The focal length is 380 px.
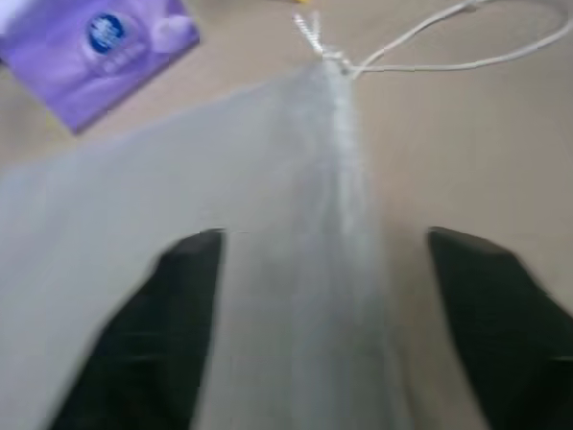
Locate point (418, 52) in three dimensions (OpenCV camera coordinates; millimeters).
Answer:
(67, -82, 190)

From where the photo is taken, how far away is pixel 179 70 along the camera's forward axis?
0.274 meters

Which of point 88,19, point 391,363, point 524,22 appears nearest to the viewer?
point 391,363

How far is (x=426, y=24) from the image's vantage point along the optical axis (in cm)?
20.3

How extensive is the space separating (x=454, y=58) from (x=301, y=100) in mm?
76

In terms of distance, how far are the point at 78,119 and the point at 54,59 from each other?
0.129 ft

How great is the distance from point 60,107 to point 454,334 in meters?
0.273

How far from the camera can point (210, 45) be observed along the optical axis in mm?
281

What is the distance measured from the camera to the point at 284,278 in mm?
133

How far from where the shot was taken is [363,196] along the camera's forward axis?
14.6 centimetres

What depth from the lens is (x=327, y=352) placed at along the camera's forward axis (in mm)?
112

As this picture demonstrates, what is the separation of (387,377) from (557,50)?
154 millimetres

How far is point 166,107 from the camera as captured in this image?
246 mm

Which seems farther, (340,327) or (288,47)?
(288,47)

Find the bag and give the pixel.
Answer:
(272, 227)

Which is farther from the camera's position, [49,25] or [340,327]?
[49,25]

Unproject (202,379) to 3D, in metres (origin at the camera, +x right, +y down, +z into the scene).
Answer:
(-0.017, 0.034, 0.078)

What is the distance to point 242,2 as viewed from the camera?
12.04 inches
